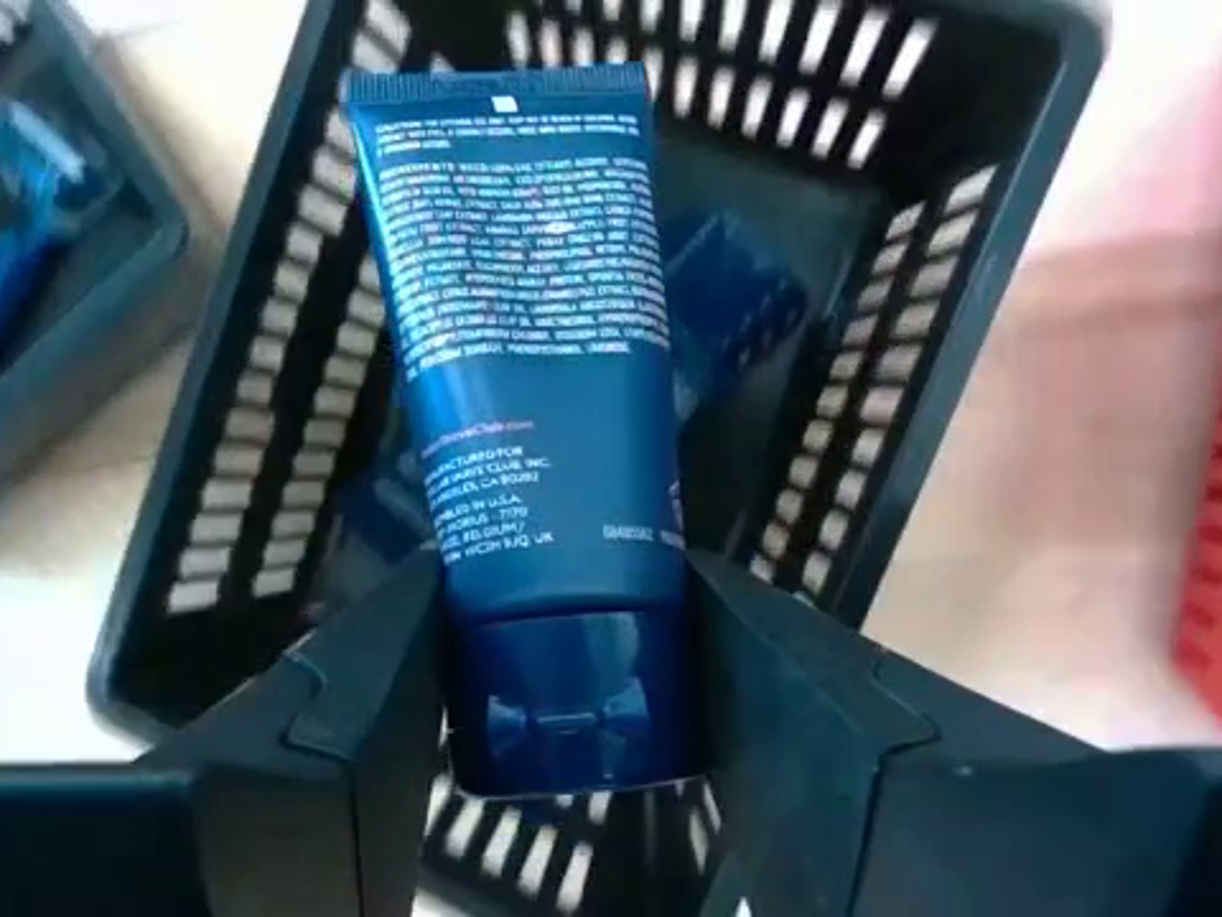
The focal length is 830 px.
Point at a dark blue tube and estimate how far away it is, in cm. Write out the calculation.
Pixel: (525, 360)
Opposite edges: (494, 71), (553, 792)
Size in pixels = √((553 - 494)² + (792 - 71)²) = 723 px
Actual size ≈ 8.0 cm
Depth = focal length · actual size / size in pixels = 830 · 8.0 / 723 = 9.2 cm
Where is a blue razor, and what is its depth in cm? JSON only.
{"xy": [3, 286], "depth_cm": 20.5}
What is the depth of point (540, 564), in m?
0.087
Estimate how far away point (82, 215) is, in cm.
20.3
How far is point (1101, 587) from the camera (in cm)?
15.7
